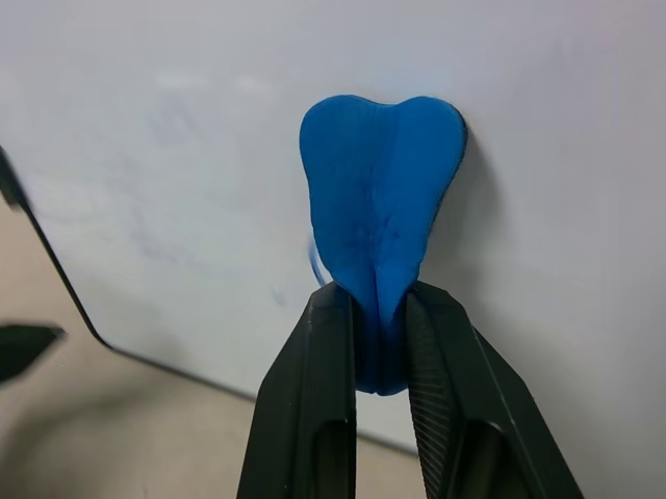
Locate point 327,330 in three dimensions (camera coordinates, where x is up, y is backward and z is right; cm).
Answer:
(-1.5, -7.4, 0.0)

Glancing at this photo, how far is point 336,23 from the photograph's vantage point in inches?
3.35

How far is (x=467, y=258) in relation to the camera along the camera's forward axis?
4.12 inches

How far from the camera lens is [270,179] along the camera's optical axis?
0.114 m

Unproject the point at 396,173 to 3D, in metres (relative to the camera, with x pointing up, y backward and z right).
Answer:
(0.016, -0.086, 0.014)

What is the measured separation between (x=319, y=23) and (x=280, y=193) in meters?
0.045

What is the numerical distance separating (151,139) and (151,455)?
145mm

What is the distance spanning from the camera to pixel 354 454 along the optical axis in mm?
62

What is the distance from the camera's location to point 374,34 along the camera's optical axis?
0.084m

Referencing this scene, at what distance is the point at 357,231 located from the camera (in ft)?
0.292

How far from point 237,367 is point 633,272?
0.153 meters

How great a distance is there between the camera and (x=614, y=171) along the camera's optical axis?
0.081 meters

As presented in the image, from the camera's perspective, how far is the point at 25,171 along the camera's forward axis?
154 millimetres

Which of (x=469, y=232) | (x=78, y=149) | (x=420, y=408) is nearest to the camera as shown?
(x=420, y=408)

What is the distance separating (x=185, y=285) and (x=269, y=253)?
0.160 ft

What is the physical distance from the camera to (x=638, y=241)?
87 mm

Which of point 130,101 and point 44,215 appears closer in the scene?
point 130,101

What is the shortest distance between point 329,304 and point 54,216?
141 millimetres

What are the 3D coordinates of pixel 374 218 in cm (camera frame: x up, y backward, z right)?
(0.7, -8.9, 1.0)

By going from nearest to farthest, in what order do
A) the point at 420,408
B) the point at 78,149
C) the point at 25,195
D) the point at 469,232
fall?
1. the point at 420,408
2. the point at 469,232
3. the point at 78,149
4. the point at 25,195

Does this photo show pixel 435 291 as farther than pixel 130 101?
No

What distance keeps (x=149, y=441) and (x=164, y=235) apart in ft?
0.352

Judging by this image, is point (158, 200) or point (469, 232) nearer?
point (469, 232)
